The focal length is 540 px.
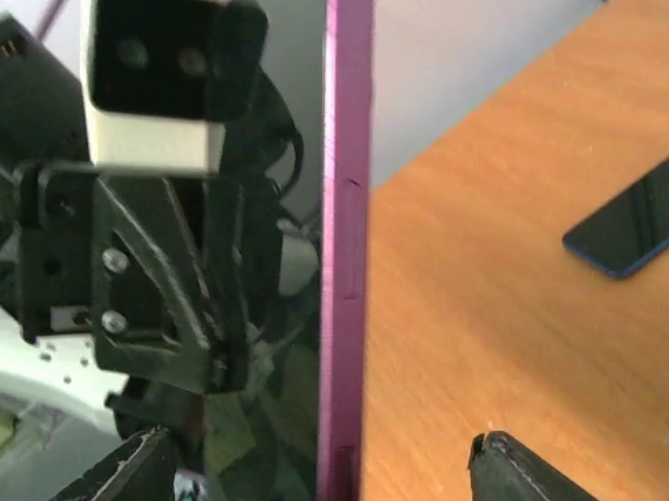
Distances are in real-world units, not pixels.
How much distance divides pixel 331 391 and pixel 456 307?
44.2 centimetres

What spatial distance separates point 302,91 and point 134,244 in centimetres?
8.3

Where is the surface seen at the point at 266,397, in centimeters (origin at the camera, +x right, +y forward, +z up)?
(-1.4, 11.3, -3.1)

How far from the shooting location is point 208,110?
179 millimetres

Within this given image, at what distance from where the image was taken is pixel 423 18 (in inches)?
28.32

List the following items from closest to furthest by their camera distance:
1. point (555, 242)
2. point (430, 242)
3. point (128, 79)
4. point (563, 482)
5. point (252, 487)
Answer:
point (563, 482), point (252, 487), point (128, 79), point (555, 242), point (430, 242)

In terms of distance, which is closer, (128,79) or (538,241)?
(128,79)

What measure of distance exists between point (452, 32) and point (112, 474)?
2.528 ft

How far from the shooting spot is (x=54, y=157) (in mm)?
230

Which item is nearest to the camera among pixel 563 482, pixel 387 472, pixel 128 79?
pixel 563 482

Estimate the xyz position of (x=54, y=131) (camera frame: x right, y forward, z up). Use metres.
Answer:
(-0.120, 0.229, 0.051)

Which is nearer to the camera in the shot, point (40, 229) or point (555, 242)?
point (40, 229)

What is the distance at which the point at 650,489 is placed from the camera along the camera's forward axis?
12.94 inches

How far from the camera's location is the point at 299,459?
0.10m

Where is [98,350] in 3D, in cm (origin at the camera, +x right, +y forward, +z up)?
(-7.7, 17.3, -3.3)

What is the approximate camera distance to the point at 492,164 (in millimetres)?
627

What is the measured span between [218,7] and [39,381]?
13.74 inches

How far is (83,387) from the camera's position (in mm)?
404

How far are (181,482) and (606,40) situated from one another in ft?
2.30

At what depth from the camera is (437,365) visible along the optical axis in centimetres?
47.3

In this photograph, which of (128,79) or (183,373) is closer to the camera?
(183,373)

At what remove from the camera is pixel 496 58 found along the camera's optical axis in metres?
0.79
